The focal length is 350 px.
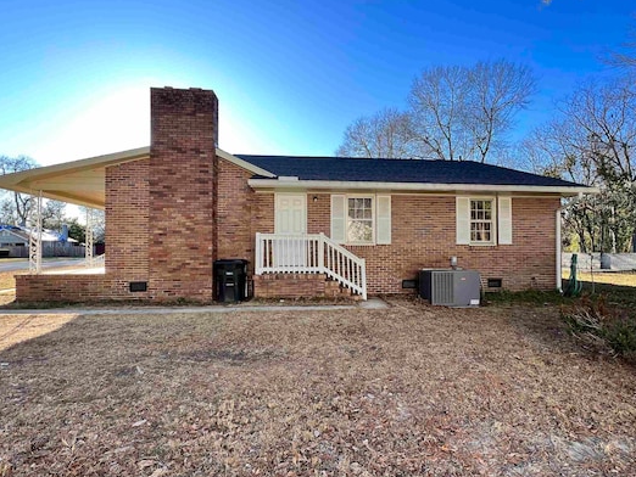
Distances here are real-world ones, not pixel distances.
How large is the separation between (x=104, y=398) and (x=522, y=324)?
6671mm

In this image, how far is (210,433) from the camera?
269 cm

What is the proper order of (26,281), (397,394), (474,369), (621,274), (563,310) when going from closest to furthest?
(397,394), (474,369), (563,310), (26,281), (621,274)

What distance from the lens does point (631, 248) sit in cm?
2301

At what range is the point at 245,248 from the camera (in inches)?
372

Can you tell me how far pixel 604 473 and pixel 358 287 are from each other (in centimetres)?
690

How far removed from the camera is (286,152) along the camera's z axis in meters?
14.2

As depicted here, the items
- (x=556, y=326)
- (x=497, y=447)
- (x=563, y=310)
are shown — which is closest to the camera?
(x=497, y=447)

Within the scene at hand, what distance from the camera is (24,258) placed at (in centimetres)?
3512

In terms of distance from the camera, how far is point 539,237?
32.8 feet

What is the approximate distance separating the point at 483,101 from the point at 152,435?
28462 mm

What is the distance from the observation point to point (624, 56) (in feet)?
21.4

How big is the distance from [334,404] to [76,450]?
6.56ft

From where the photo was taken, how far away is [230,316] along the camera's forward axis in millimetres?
7031

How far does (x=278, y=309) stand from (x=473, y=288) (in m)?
4.83

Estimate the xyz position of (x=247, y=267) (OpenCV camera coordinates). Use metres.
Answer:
(-1.86, 0.78, 9.31)

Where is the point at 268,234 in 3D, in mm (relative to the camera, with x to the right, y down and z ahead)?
(-1308, -105, 9328)

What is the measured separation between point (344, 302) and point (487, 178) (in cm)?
580

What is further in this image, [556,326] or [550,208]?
[550,208]

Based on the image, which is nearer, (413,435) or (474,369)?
(413,435)

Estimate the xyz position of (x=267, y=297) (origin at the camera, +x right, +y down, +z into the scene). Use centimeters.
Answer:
(-127, 150, 876)

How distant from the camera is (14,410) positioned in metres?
3.12

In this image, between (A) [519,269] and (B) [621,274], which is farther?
(B) [621,274]
